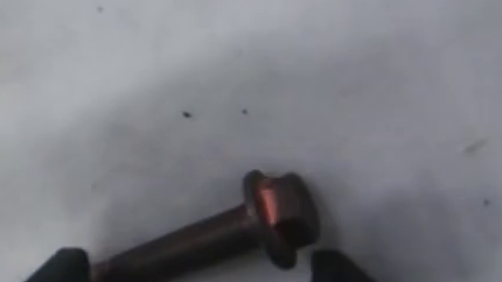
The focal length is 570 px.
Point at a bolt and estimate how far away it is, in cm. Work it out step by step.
Location: (277, 220)
Edges: (128, 249), (317, 210)
Size in pixels = √((317 − 128)² + (249 − 210)²) = 193 px
Actual size ≈ 4.3 cm
Distance from the camera = focal length × actual size / size in pixels = 570 × 4.3 / 193 = 12.7 cm
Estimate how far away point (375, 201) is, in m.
0.123
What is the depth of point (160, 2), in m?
0.117
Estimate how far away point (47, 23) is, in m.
0.120
